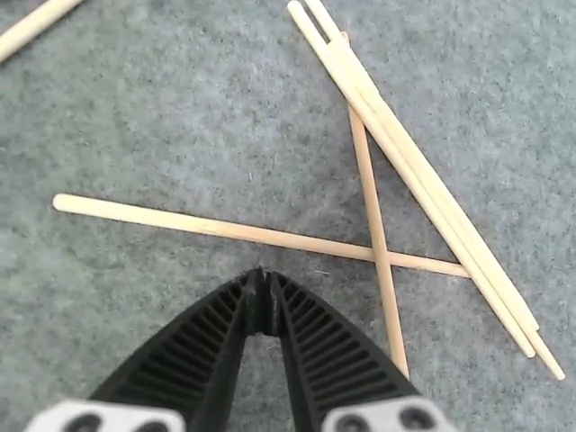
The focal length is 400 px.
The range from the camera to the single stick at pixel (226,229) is 152 millimeters.
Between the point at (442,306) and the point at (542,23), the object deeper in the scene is the point at (542,23).
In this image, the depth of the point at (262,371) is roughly 149 millimeters.
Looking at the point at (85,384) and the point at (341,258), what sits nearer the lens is the point at (85,384).
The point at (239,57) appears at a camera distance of 169 millimeters.
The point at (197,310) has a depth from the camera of 107 millimeters.
